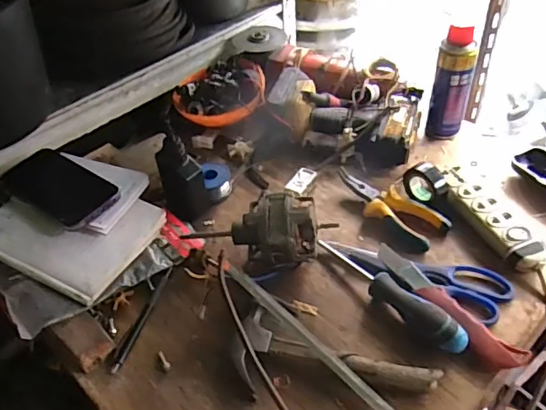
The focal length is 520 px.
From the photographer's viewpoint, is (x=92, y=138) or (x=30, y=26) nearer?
(x=30, y=26)

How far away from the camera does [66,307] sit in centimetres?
55.1

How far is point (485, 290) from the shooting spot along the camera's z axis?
582 mm

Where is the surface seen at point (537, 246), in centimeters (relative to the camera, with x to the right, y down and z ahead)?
(29.6, 4.7, 59.4)

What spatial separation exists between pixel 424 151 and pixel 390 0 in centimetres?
38.0

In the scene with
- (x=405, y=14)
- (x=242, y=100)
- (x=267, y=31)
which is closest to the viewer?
(x=242, y=100)

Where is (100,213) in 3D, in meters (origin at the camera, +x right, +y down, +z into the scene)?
(-0.207, 0.010, 0.614)

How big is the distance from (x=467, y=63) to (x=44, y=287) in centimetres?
60.5

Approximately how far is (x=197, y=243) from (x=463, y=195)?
33.8cm

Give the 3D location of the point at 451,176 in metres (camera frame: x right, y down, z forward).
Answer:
(0.231, -0.037, 0.682)

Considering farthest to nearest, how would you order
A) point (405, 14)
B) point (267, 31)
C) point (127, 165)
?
point (405, 14) > point (267, 31) > point (127, 165)

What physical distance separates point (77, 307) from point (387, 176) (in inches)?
17.25

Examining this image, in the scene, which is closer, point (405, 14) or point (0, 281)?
point (0, 281)

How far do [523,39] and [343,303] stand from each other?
24.32 inches

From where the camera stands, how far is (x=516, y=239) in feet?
1.98

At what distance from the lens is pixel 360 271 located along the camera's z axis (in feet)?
2.00

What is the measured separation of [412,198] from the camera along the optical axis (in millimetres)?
686

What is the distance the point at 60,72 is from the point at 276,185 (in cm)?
35.8

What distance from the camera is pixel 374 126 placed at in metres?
0.74

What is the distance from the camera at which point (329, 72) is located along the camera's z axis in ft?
2.69

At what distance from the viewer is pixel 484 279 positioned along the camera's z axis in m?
0.60

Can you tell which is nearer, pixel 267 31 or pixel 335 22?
pixel 267 31

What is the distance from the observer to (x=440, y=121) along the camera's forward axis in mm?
762
